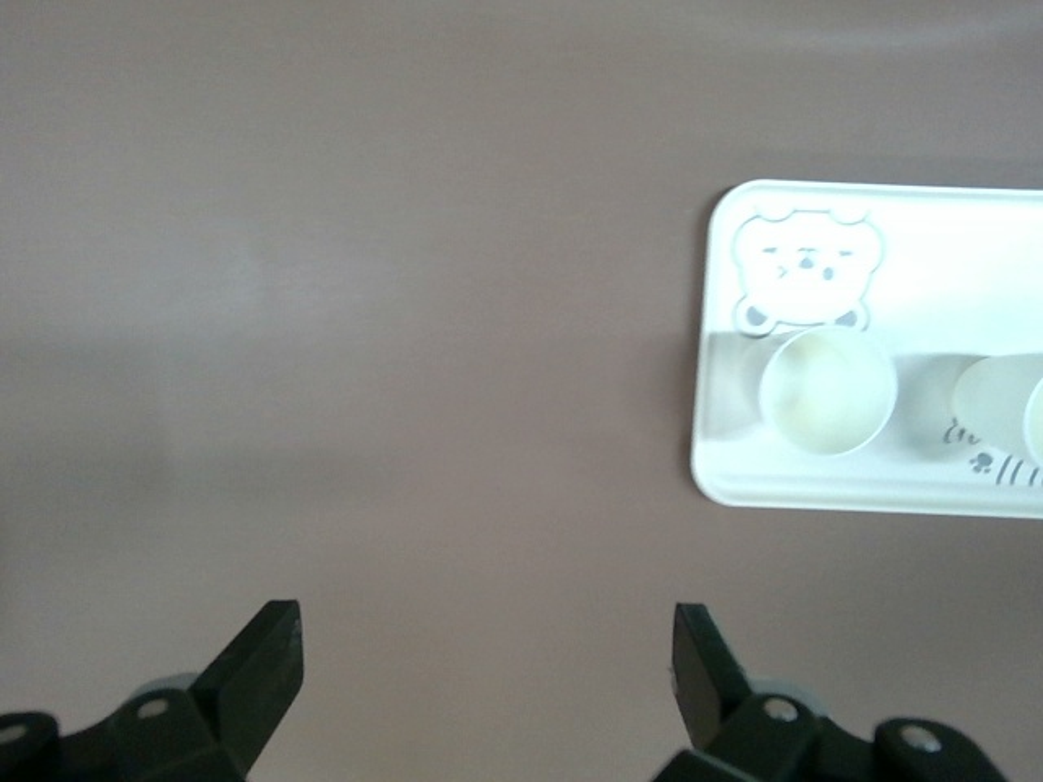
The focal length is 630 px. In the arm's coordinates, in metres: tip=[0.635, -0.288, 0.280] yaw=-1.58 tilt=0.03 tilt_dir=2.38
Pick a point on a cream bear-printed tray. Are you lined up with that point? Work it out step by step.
Cream bear-printed tray: pixel (932, 269)
Spot straight below the gripper: (521, 440)
Offset right in the image ≈ 0.282 m
Offset up in the image ≈ 0.115 m
Image right, in the arm's axes = (cos(yaw), sin(yaw)) = (cos(-1.58), sin(-1.58)) = (-0.009, -1.000)
Image up, in the arm's axes = (-sin(yaw), cos(yaw)) = (1.000, -0.009)
Move = offset right * image right + offset up * image up = 0.282 * (-0.009, -1.000) + 0.115 * (1.000, -0.009) = (0.112, -0.283) m
New position = tip + move = (0.635, -0.288) + (0.112, -0.283) = (0.747, -0.571) m
Distance to move = sqrt(0.112^2 + (-0.283)^2) = 0.304 m
Lined up (within 0.02 m)? 0.304 >= 0.02, so no
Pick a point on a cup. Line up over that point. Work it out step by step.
Cup: pixel (998, 395)
Spot straight below the gripper: (521, 440)
Offset right in the image ≈ 0.296 m
Offset up in the image ≈ 0.034 m
Image right, in the arm's axes = (cos(yaw), sin(yaw)) = (cos(-1.58), sin(-1.58)) = (-0.009, -1.000)
Image up, in the arm's axes = (-sin(yaw), cos(yaw)) = (1.000, -0.009)
Move = offset right * image right + offset up * image up = 0.296 * (-0.009, -1.000) + 0.034 * (1.000, -0.009) = (0.031, -0.296) m
New position = tip + move = (0.635, -0.288) + (0.031, -0.296) = (0.666, -0.584) m
Distance to move = sqrt(0.031^2 + (-0.296)^2) = 0.298 m
Already lined up (within 0.02 m)? 0.298 >= 0.02, so no
